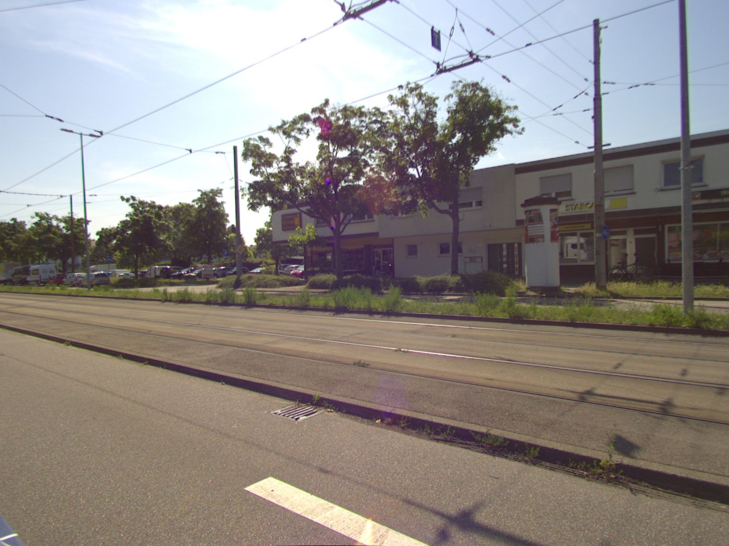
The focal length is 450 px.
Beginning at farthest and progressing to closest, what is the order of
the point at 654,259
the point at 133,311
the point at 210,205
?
1. the point at 210,205
2. the point at 654,259
3. the point at 133,311

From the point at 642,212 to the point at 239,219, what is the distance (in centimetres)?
2563

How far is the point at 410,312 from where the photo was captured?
1249 centimetres

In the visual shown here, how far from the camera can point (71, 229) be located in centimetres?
5452

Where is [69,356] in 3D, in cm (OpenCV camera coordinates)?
(-571, 157, 842)

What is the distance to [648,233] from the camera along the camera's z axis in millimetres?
26703

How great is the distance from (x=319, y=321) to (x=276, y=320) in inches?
51.7

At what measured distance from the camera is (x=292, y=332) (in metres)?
10.3

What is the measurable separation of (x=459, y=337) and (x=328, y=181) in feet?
57.5

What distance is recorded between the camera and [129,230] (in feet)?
151

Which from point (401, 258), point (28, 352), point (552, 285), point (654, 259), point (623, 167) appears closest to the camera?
point (28, 352)

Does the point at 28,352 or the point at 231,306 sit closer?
the point at 28,352

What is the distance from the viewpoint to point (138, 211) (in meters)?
46.5

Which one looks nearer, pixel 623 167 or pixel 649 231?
pixel 623 167

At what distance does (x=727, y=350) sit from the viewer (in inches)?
287

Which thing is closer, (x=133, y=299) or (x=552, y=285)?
(x=552, y=285)

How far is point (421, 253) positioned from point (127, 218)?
31915mm

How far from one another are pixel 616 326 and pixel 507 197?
65.2 feet

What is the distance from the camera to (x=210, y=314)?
15074 millimetres

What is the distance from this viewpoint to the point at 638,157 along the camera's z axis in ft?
79.7

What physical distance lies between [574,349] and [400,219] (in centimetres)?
2579

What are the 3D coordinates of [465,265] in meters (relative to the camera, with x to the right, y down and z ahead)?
(6.94, -0.55, 32.16)

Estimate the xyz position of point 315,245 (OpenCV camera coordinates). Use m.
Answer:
(-3.84, -2.04, 35.25)
